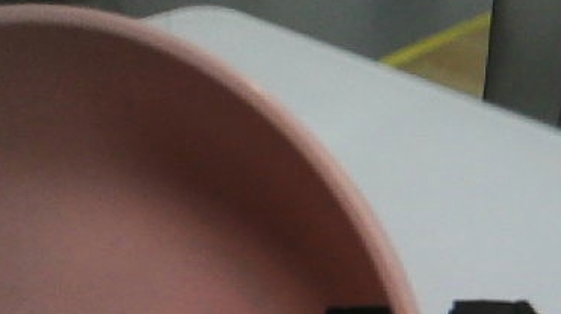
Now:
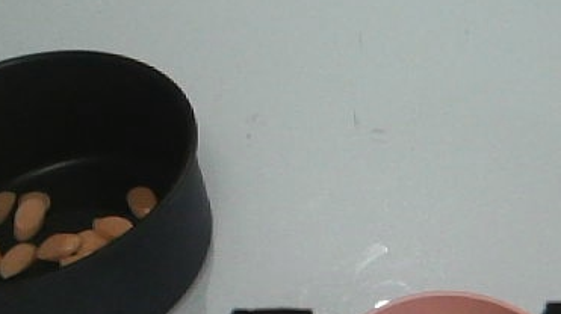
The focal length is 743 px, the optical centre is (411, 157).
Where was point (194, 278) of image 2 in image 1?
out of view
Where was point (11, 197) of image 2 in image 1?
out of view
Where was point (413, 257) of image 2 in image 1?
out of view
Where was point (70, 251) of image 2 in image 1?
out of view
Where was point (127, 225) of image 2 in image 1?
out of view
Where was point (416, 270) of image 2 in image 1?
out of view
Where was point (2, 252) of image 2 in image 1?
out of view
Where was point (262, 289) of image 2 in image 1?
out of view
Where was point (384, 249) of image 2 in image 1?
out of view
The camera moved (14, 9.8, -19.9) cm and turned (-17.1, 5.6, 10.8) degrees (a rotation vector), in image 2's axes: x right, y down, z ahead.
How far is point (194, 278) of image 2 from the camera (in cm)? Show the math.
In image 1: out of view, so can't triangulate
Depth: about 43.9 cm
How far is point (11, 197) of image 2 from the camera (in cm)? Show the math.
In image 1: out of view, so can't triangulate
Depth: about 47.4 cm
